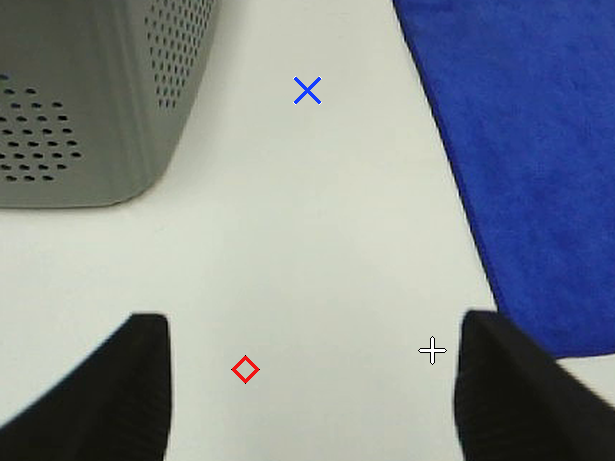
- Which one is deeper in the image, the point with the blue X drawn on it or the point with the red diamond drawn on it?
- the point with the blue X drawn on it
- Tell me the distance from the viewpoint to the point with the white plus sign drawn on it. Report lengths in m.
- approximately 0.392 m
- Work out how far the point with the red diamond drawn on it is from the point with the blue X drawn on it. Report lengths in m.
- approximately 0.218 m
